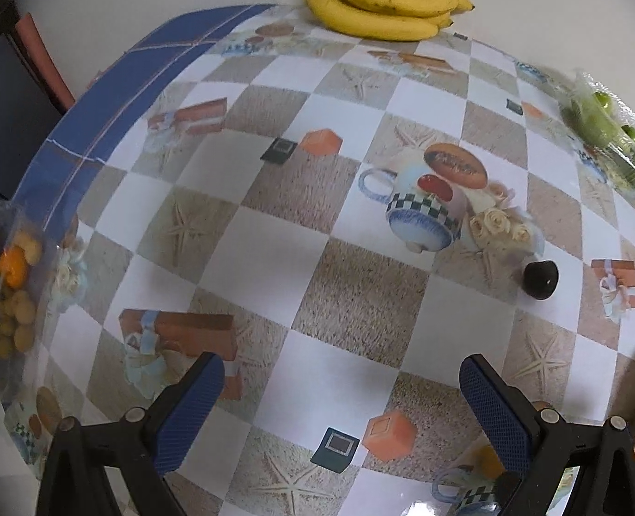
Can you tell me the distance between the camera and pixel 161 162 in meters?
0.21

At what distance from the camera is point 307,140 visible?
0.20 m

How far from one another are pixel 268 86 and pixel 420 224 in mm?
190

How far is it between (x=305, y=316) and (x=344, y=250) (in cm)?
4.6

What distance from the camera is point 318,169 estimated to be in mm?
193

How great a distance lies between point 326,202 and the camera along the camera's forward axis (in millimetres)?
184

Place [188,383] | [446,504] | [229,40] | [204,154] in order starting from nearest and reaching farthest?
1. [188,383]
2. [446,504]
3. [204,154]
4. [229,40]

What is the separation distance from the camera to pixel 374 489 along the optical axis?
0.394 feet

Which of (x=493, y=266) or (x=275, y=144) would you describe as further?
(x=275, y=144)

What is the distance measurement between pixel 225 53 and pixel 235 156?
0.19 metres

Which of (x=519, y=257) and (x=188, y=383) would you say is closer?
(x=188, y=383)

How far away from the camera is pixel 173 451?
6.1 cm

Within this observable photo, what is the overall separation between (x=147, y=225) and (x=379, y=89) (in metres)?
0.23

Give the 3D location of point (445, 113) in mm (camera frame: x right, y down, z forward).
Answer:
(110, -129, 208)

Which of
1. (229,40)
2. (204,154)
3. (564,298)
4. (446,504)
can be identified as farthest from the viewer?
(229,40)

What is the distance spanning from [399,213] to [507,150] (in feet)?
0.42

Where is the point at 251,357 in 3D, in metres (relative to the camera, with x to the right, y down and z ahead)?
(-0.039, 0.057, 0.153)

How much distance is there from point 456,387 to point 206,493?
0.17 m

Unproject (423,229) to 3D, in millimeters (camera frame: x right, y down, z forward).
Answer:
(68, -19, 173)

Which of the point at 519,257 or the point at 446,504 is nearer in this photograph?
the point at 446,504

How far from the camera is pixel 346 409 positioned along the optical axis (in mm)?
140

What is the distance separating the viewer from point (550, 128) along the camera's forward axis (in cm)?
20.5

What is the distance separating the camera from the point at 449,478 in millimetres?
117
